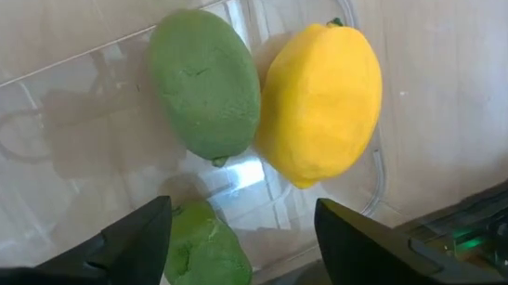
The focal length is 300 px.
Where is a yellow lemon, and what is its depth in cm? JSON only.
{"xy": [320, 101], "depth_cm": 11.8}
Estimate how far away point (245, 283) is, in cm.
14.1
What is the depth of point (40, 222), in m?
0.152
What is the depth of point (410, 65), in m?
0.175
